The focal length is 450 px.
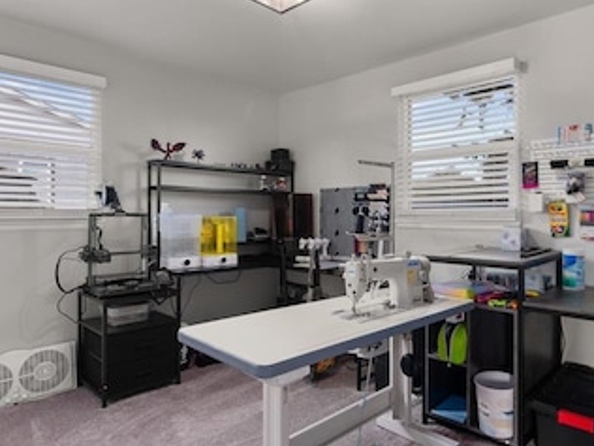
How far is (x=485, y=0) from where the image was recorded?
2.49 metres

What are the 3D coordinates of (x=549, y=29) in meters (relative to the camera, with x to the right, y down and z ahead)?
(1.66, -1.26, 2.61)

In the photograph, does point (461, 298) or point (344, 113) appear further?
point (344, 113)

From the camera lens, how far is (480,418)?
232 cm

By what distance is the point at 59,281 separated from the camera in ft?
11.6

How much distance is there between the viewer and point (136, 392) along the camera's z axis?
332cm

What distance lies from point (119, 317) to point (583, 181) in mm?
3230

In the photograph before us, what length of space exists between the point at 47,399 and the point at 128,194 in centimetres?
151

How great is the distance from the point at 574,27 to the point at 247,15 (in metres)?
2.07

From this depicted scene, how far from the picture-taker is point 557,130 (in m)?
2.58

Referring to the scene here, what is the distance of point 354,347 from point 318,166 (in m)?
2.89

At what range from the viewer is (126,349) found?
10.8 ft

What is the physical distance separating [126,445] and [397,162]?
8.59 ft

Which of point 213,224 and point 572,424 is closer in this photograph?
point 572,424

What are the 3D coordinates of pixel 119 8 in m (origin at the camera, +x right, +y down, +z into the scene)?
(-1.03, -1.33, 2.98)

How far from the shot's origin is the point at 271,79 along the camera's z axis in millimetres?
4280

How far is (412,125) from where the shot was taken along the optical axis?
3513mm

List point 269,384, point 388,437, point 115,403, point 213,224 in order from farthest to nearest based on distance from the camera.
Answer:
1. point 213,224
2. point 115,403
3. point 388,437
4. point 269,384

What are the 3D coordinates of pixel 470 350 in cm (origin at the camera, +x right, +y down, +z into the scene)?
(101, 72, 239)

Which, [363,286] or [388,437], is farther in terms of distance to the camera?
[388,437]

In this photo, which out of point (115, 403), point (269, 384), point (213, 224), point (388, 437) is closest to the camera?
point (269, 384)

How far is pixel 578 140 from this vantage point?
2473mm

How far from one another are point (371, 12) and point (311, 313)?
1.94 m
